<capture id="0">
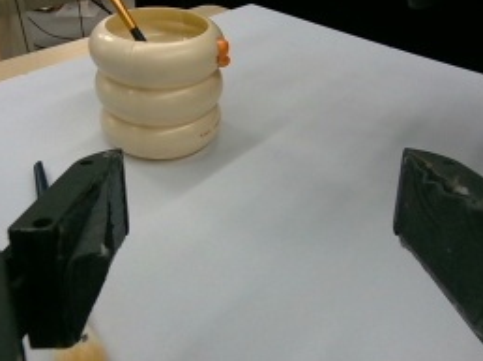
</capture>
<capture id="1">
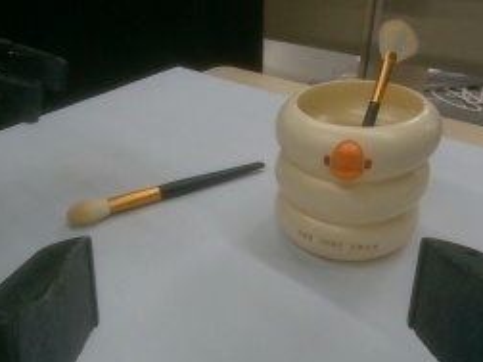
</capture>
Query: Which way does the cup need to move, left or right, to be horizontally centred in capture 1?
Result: Left.
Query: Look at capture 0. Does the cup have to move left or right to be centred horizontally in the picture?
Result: Right.
